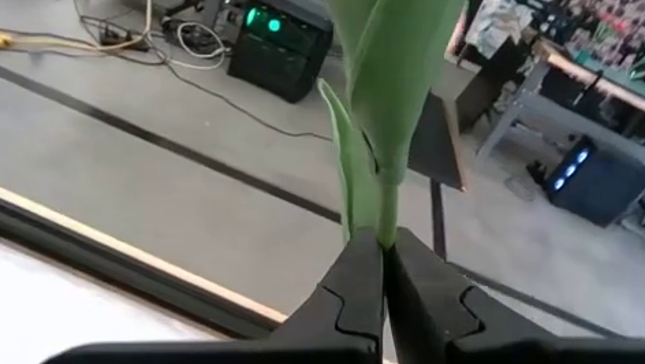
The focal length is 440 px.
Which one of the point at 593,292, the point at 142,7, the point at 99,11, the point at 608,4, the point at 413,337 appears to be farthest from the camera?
the point at 608,4

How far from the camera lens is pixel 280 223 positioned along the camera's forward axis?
1861mm

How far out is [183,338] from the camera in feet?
1.179

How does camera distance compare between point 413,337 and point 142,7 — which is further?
point 142,7

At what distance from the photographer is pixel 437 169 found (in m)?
2.806

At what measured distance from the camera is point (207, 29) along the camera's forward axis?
2.854m

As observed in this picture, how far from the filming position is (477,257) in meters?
2.208

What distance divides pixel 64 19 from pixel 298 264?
76.98 inches

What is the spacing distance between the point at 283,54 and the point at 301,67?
5.17 inches

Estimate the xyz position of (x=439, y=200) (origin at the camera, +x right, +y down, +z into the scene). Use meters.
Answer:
(0.672, 0.105, 2.505)

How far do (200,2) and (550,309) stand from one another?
2926mm

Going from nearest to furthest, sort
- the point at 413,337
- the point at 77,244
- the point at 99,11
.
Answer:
the point at 413,337
the point at 77,244
the point at 99,11

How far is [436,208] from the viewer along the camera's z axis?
7.977 ft

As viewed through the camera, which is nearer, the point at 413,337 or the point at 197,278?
the point at 413,337

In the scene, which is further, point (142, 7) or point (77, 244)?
point (142, 7)

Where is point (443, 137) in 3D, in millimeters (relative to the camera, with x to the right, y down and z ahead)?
(904, -332, 3247)

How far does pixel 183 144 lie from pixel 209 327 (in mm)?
1754

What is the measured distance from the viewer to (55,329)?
0.328 meters

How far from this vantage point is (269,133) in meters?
2.380

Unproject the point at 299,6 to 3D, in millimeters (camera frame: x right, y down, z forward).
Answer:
(-133, -1065, 2654)

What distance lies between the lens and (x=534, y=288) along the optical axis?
86.77 inches

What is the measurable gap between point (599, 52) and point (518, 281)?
72.54 inches

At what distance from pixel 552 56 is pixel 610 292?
1482 millimetres
